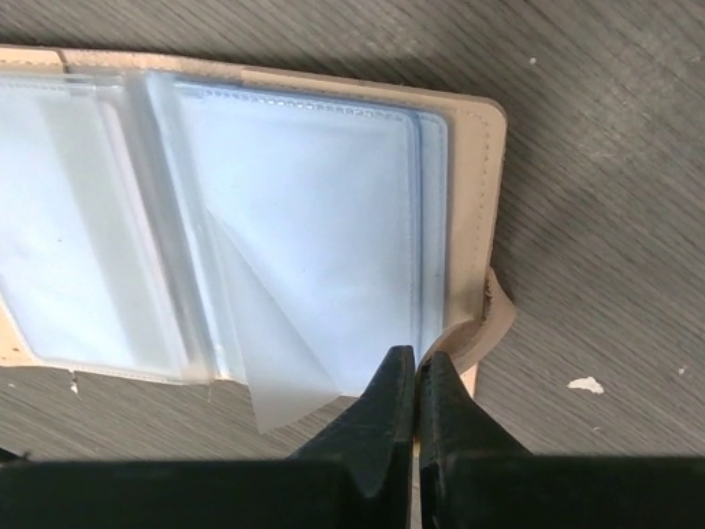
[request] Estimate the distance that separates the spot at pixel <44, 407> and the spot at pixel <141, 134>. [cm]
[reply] roughly 13.6 centimetres
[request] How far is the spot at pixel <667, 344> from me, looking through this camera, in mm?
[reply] roughly 154 millimetres
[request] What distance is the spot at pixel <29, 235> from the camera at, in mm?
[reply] roughly 178 millimetres
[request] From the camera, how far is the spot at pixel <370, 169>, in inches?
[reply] roughly 5.6 inches
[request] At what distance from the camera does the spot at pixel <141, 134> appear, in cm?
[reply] roughly 15.4 centimetres
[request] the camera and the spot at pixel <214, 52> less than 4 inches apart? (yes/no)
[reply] no
